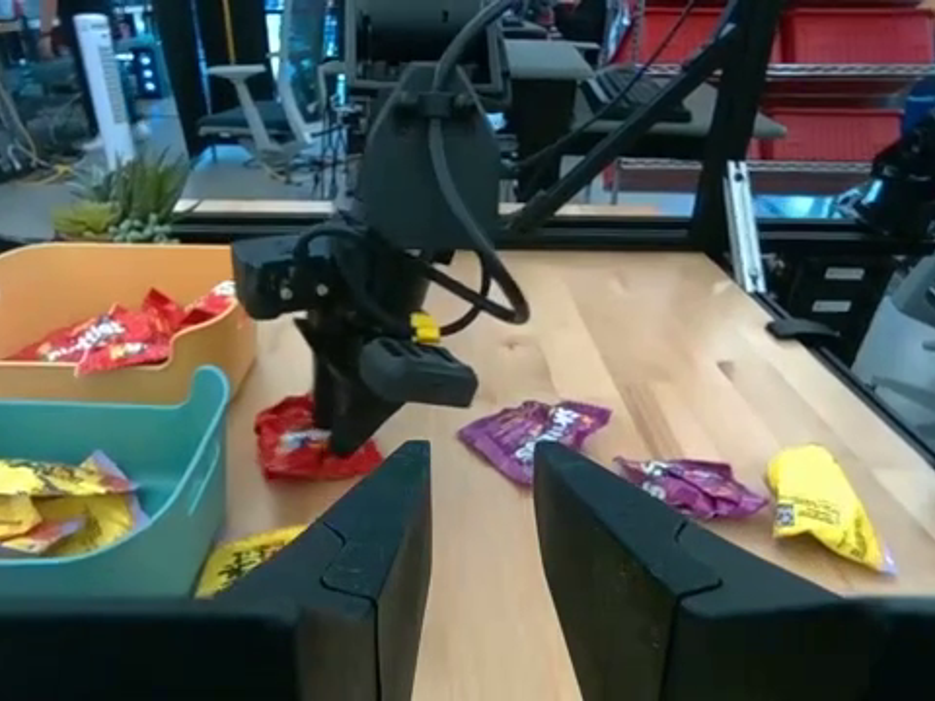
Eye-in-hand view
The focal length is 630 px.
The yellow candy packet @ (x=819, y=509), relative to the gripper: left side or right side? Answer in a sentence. Relative to the end effector, the yellow candy packet @ (x=819, y=509) falls on the right.
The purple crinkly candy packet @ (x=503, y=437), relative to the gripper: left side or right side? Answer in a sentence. Relative to the end effector, the purple crinkly candy packet @ (x=503, y=437) falls on the right.
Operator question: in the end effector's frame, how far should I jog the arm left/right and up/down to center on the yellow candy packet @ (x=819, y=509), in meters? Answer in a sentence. The sideways and vertical offset from the gripper's axis to the yellow candy packet @ (x=819, y=509) is 0.197 meters to the right and 0.139 meters down.
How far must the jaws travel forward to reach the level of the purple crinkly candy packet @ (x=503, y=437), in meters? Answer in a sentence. Depth-wise, along the approach, the purple crinkly candy packet @ (x=503, y=437) lies in front of the fingers by 0.280 meters.
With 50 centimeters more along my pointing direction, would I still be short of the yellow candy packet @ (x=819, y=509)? no
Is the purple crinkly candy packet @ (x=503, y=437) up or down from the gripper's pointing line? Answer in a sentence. In the gripper's frame, pointing straight at the purple crinkly candy packet @ (x=503, y=437) requires the gripper to move down.
